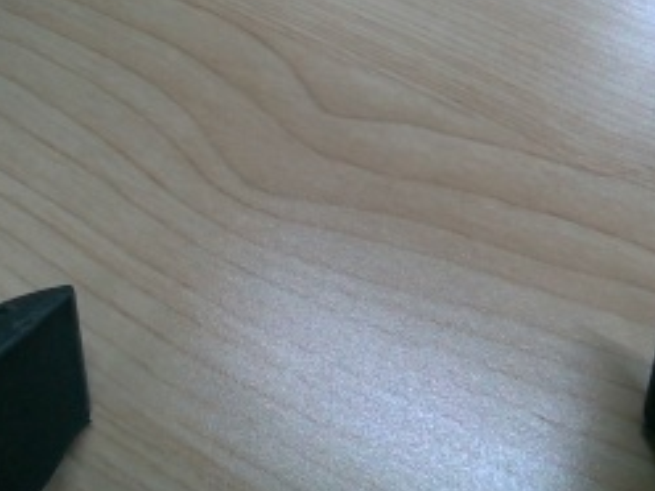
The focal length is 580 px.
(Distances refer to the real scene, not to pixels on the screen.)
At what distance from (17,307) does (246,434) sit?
41mm

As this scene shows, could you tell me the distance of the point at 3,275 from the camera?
0.11m

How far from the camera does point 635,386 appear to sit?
99mm

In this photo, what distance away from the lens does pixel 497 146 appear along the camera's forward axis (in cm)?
12.3

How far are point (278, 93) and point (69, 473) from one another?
0.09 m

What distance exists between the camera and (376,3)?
0.14m

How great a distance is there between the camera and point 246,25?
0.14 meters

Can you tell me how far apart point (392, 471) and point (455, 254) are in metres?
0.04

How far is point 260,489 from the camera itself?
89mm

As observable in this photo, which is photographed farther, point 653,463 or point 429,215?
point 429,215

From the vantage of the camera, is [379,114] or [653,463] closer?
[653,463]

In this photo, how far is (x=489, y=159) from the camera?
0.12 metres

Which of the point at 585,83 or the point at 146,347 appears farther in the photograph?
the point at 585,83

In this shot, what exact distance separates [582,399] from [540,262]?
2.6 cm

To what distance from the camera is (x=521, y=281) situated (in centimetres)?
10.8

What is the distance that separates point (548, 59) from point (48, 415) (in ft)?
0.41

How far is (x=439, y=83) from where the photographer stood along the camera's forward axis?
0.13 m

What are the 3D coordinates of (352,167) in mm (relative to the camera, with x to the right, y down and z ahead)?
(5, -16, 120)

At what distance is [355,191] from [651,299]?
5.9 centimetres

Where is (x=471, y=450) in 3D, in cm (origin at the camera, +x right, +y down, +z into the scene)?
(2.4, 3.4, 9.3)

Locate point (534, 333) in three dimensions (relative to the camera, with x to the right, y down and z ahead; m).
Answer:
(0.037, 0.016, 0.103)
